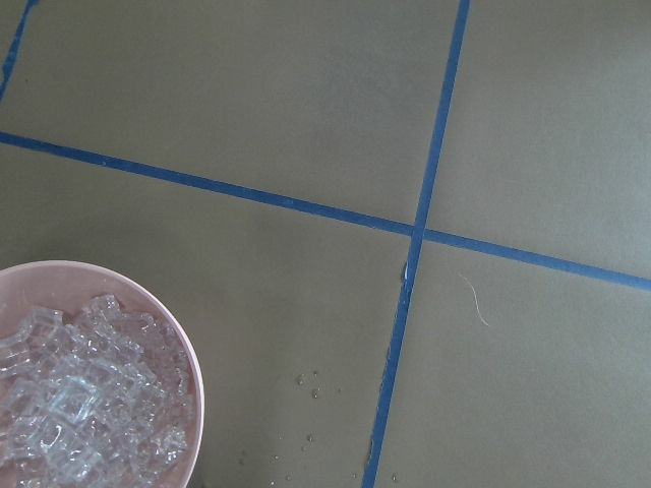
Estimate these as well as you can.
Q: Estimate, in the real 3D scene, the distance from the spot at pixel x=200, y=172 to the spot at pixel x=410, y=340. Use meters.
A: 0.238 m
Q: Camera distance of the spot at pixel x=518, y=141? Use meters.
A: 0.439 m
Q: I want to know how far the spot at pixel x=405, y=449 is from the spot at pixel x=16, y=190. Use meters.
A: 0.406 m
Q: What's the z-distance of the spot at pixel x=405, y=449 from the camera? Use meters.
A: 0.394 m
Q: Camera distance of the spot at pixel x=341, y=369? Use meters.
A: 0.402 m
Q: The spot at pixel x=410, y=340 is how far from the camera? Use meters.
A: 0.408 m
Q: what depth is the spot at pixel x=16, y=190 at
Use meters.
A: 0.415 m
